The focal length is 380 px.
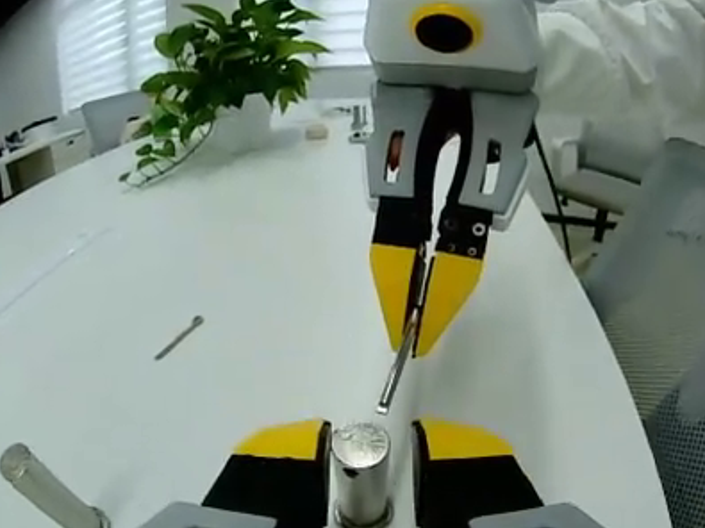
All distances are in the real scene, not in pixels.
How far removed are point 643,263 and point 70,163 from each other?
326.9 centimetres

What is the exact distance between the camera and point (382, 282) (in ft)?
0.53

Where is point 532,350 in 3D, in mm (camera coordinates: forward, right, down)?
(235, 123, 60)

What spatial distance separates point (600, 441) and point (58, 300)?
460 mm

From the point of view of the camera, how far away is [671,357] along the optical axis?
194 mm

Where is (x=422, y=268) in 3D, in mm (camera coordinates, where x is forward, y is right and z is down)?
(167, 31, 2)

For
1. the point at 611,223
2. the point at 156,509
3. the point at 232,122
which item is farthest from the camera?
the point at 611,223

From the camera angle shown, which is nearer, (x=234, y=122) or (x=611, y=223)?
(x=234, y=122)

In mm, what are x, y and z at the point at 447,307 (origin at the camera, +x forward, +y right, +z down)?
(154, 39, 18)

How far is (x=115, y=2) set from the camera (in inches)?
88.02

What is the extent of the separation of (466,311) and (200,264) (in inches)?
9.79

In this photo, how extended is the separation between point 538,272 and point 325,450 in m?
0.30

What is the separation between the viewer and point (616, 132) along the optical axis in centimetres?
157.0

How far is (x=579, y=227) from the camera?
206.4 centimetres

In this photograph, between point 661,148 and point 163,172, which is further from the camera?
point 163,172

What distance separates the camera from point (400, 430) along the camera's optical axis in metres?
0.19

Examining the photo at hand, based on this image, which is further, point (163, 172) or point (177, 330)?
point (163, 172)

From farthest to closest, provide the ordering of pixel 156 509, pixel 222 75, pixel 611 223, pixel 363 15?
1. pixel 363 15
2. pixel 611 223
3. pixel 222 75
4. pixel 156 509

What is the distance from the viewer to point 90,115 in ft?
3.95

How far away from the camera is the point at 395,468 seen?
6.62 inches

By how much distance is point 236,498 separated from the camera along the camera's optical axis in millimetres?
66

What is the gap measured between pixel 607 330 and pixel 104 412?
1.238 feet

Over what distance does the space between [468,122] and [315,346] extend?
16.9 cm
